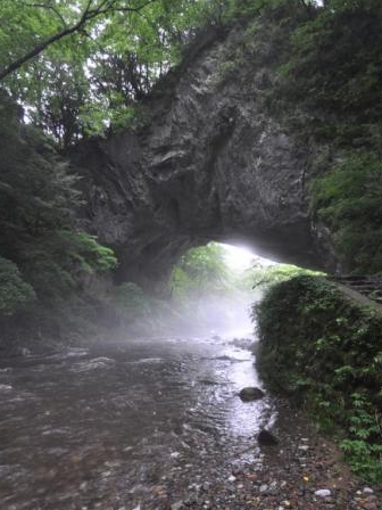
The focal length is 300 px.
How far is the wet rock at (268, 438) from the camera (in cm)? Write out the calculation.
Opposite edges: (257, 439), (277, 439)
Physical size ≈ 31.9 cm
Apparent size = 277 - 257 = 20 px
Distance = focal length · physical size / apparent size = 300 · 31.9 / 20 = 478.5 cm
